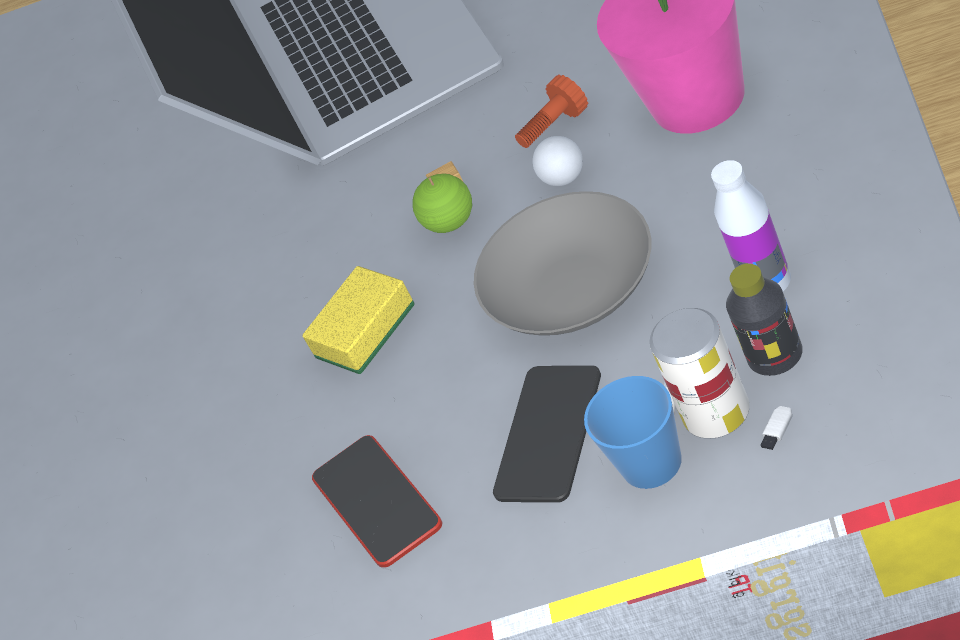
Input: What is the distance between point (382,108) and the bottle seen at (762,322), measured point to point?
Output: 0.65 m
Input: What depth would a depth sensor at the camera report for the bottle seen at (762,322)?
Output: 2.17 m
Input: At what distance from the camera does the bolt seen at (558,104) appear?
Output: 2.52 m
Input: Of the two, point (835,632) and the bowl seen at (563,263), which is closest to the camera?
Output: point (835,632)
Input: From where this photo was taken, how far away is point (853,31)?
Output: 2.49 m
Input: What's the distance to point (106,483) from the camera position?
Output: 2.42 m
